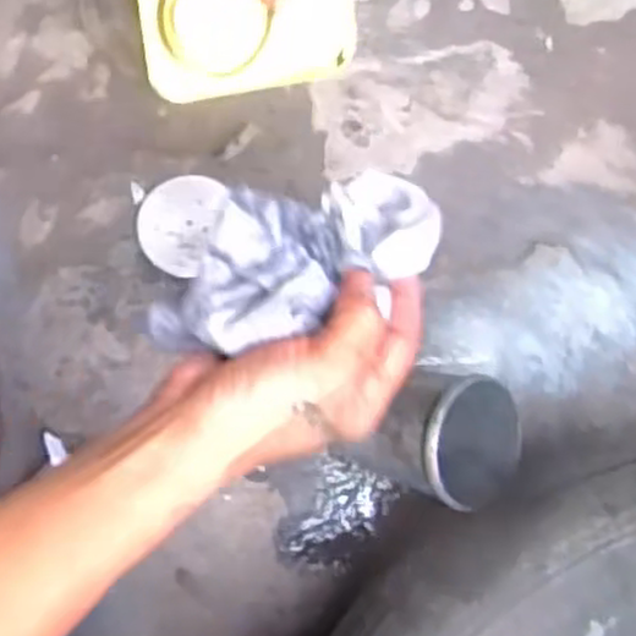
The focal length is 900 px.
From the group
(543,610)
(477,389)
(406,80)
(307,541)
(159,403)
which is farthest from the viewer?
(406,80)

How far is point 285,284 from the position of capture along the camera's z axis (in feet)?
1.389

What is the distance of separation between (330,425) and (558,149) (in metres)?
0.424

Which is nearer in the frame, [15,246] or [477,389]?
[477,389]

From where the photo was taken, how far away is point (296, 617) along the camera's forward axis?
0.628m

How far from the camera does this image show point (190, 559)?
2.092 ft

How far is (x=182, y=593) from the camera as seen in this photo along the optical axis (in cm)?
62.9

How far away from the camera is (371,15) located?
2.449 ft

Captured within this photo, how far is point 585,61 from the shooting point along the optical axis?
2.504ft

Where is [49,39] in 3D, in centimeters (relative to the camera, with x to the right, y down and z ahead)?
(-22.1, -22.9, 70.7)

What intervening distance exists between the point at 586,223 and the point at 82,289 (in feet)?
1.299

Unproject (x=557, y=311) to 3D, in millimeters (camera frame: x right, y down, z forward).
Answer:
(181, -6, 706)

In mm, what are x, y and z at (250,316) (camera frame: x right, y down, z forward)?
(-32, -1, 415)

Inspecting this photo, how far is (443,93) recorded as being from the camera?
0.745m

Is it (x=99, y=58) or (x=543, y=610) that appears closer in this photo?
(x=543, y=610)

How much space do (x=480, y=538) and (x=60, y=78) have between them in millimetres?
467

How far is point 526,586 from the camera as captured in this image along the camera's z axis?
18.98 inches

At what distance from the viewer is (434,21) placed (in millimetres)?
753

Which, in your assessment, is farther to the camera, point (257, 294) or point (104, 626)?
point (104, 626)

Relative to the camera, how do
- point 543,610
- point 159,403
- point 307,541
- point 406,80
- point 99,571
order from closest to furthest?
point 99,571
point 159,403
point 543,610
point 307,541
point 406,80

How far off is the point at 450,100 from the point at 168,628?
46.1 cm

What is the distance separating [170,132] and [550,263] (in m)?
0.310

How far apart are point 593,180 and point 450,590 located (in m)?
0.384
